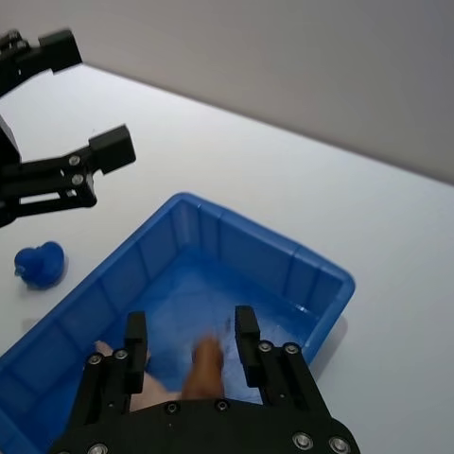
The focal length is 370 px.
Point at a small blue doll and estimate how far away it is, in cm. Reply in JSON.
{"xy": [41, 266], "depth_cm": 37.9}
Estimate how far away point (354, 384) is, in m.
0.305
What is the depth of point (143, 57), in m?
0.626
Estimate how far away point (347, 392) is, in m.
0.301
